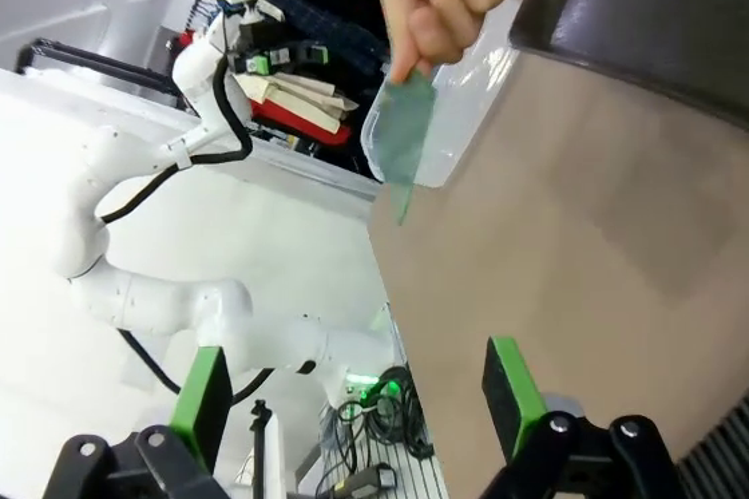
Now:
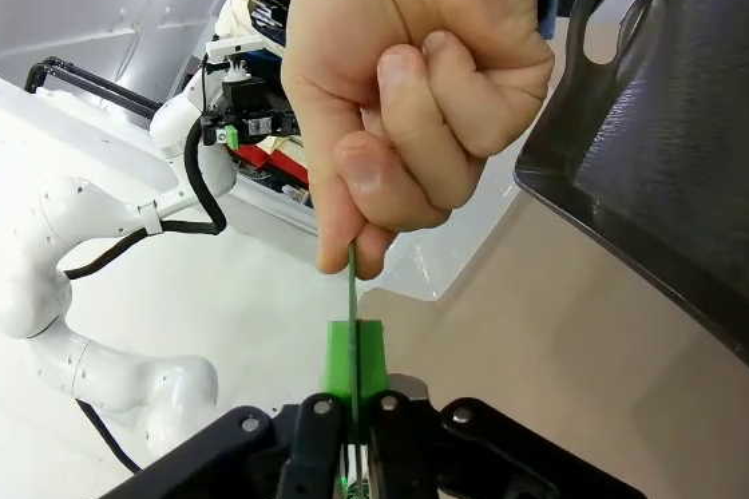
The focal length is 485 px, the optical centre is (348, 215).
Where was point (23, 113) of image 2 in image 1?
[21, 92]
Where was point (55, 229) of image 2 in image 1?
[96, 172]
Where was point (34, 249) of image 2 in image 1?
[77, 192]
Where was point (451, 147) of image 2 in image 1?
[464, 11]
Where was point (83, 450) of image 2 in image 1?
[106, 418]
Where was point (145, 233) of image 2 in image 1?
[176, 168]
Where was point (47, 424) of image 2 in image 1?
[68, 398]
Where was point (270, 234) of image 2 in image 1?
[268, 179]
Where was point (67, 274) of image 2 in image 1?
[103, 219]
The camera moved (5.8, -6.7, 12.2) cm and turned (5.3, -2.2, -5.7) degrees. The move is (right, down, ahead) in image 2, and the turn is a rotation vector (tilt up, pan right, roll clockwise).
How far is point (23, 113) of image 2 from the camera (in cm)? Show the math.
Match in image 1: (21, 92)
Lens distortion: too large to triangulate
Depth ~ 158.8 cm
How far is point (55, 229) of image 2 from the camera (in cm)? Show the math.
Match in image 1: (96, 172)
Lens distortion: too large to triangulate
Depth ~ 66.2 cm
